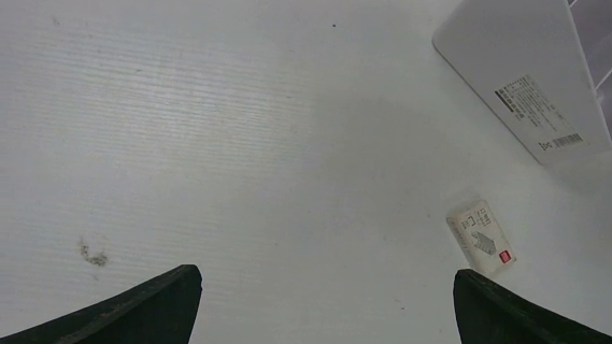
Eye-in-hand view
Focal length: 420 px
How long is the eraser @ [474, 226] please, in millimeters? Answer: I make the eraser @ [474, 226] about 53 mm.
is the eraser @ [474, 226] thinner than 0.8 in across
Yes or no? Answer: no
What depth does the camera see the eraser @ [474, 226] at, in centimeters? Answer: Its depth is about 31.2 cm.
